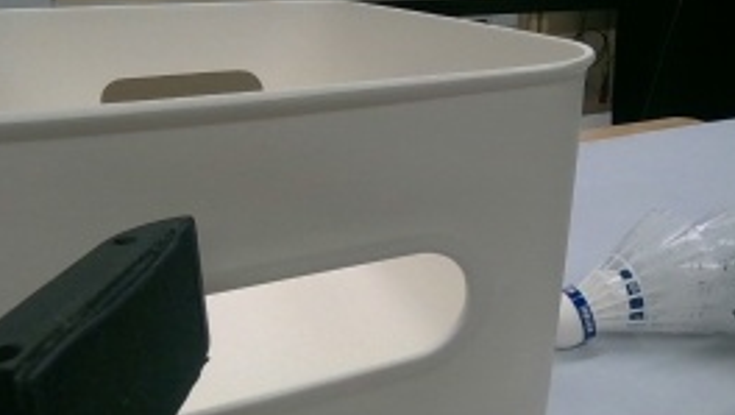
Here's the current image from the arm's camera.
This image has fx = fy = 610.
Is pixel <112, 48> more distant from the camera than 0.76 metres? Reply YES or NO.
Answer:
NO
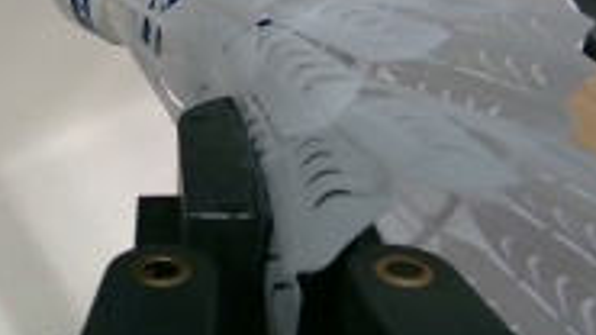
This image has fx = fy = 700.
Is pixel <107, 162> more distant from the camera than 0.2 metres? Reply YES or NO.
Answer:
YES
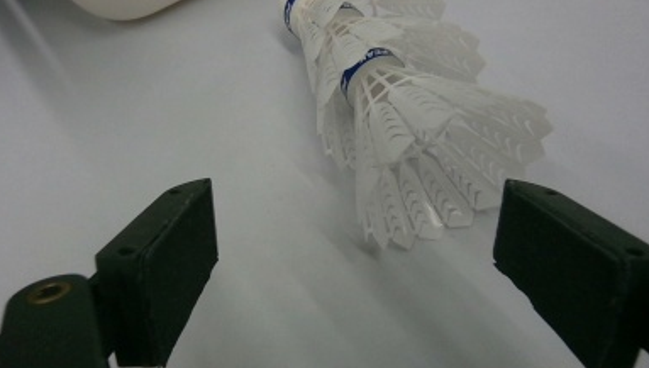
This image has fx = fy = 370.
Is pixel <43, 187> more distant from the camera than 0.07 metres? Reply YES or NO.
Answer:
YES
